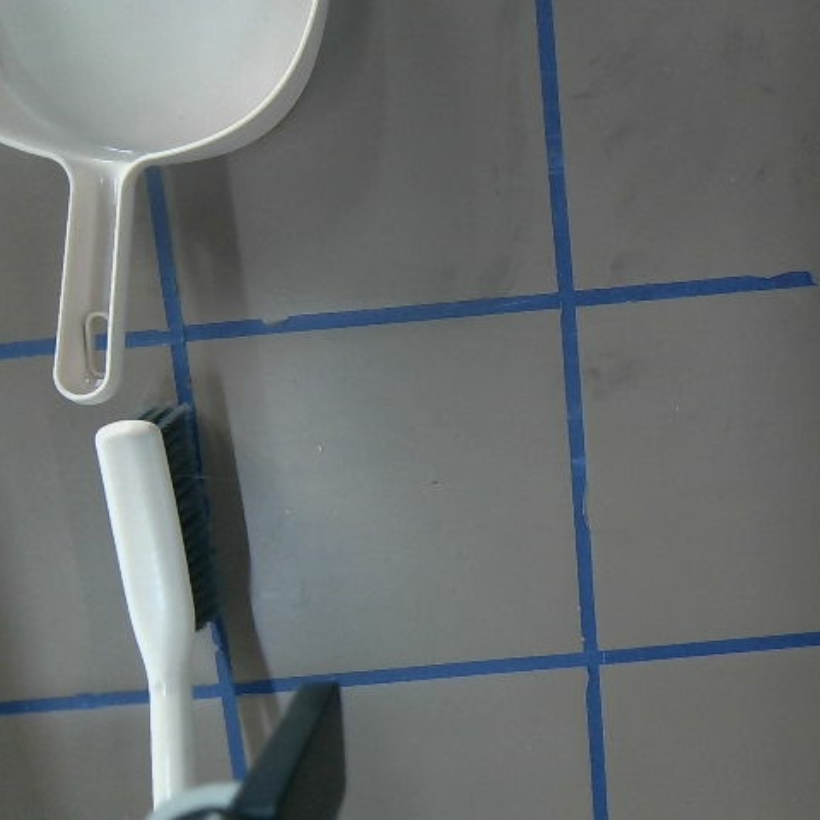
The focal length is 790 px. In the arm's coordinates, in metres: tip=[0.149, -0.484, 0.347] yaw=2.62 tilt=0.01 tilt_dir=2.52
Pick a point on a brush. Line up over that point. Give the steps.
Brush: at (154, 496)
Spot straight below the gripper: (534, 449)
Offset right in the image ≈ -0.217 m
Offset up in the image ≈ -0.015 m
Image right, in the arm's axes = (cos(yaw), sin(yaw)) = (cos(2.62), sin(2.62)) = (-0.867, 0.498)
Image up, in the arm's axes = (-sin(yaw), cos(yaw)) = (-0.498, -0.867)
Move = offset right × image right + offset up × image up = -0.217 × (-0.867, 0.498) + (-0.015) × (-0.498, -0.867) = (0.196, -0.095) m
Goal = tip + move = (0.149, -0.484) + (0.196, -0.095) = (0.345, -0.579) m
Distance to move = √(0.196² + (-0.095)²) = 0.218 m
Lined up to begin with (within 0.02 m)? 0.218 ≥ 0.02, so no
